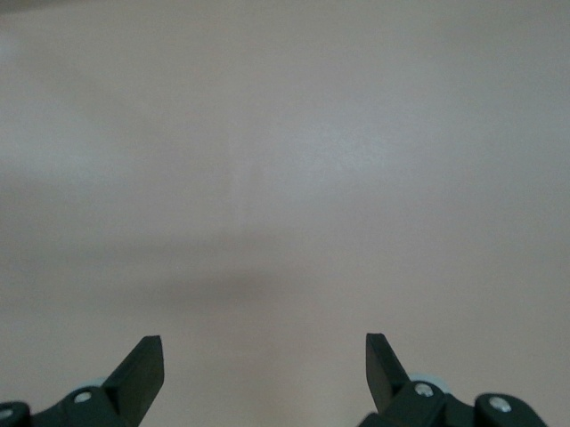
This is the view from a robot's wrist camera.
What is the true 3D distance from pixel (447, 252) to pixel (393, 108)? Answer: Approx. 28.6 centimetres
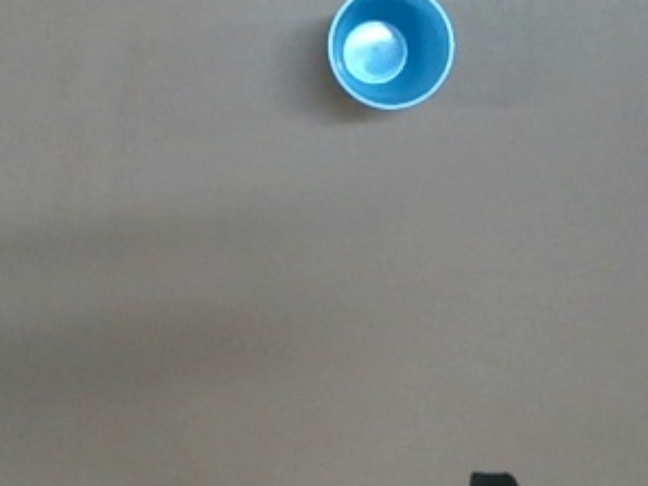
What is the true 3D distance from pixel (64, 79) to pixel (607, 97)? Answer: Approx. 41.2 centimetres
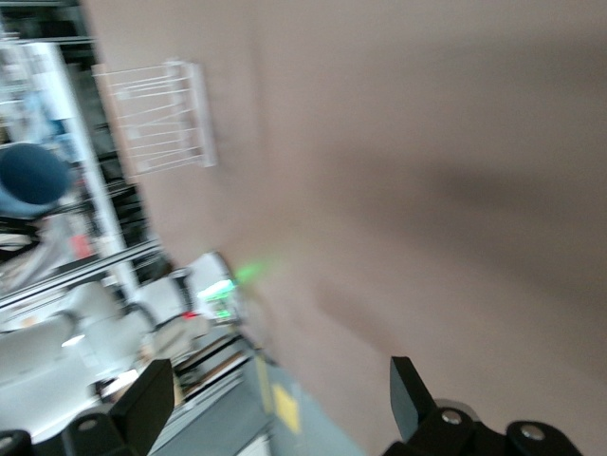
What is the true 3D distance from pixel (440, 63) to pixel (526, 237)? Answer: Approx. 20.4 centimetres
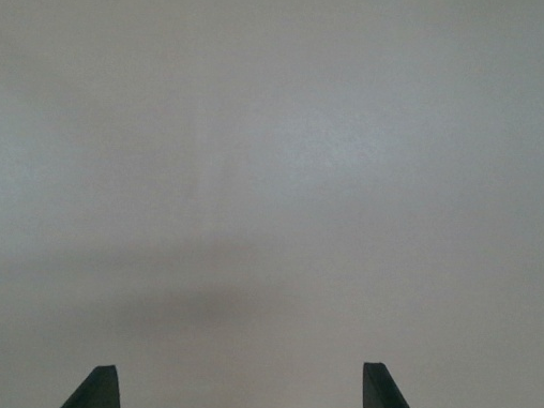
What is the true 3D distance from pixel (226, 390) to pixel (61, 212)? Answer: Approx. 38.6 centimetres
